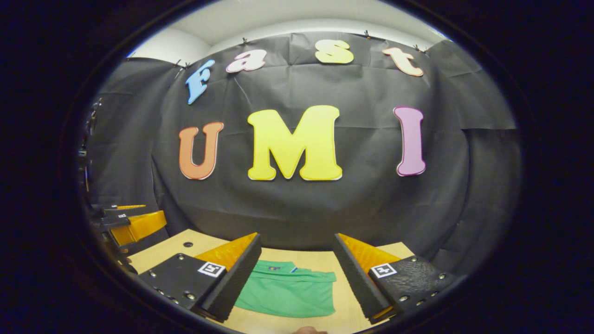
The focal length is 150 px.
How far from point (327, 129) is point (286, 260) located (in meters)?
0.619

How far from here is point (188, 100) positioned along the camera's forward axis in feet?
2.246

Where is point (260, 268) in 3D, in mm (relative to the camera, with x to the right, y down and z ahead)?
(-138, 410, 427)

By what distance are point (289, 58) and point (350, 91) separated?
0.421m

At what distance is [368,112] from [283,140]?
0.393 meters

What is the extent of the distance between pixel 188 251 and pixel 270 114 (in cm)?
80.1

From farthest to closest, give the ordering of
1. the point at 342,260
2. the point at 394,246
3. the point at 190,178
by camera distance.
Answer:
1. the point at 190,178
2. the point at 394,246
3. the point at 342,260

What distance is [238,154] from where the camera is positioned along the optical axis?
0.608 meters

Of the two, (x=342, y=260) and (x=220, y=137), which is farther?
(x=220, y=137)

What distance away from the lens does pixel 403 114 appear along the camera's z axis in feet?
1.593

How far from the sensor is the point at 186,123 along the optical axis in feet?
2.224

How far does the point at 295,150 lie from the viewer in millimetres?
569

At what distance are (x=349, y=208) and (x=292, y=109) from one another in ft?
1.701

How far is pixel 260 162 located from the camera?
0.583 m

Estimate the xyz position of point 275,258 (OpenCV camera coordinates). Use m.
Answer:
(-0.092, 0.408, 0.508)

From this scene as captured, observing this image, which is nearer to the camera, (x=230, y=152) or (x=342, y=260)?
(x=342, y=260)

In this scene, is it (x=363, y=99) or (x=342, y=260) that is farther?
(x=363, y=99)

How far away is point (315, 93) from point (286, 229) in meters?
0.684

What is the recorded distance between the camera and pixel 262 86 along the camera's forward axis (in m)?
0.625

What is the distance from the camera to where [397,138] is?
0.508 m

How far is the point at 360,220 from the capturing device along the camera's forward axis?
538 millimetres

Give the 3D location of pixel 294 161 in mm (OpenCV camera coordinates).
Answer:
(-11, -41, 567)

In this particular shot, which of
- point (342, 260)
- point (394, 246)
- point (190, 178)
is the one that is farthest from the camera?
point (190, 178)
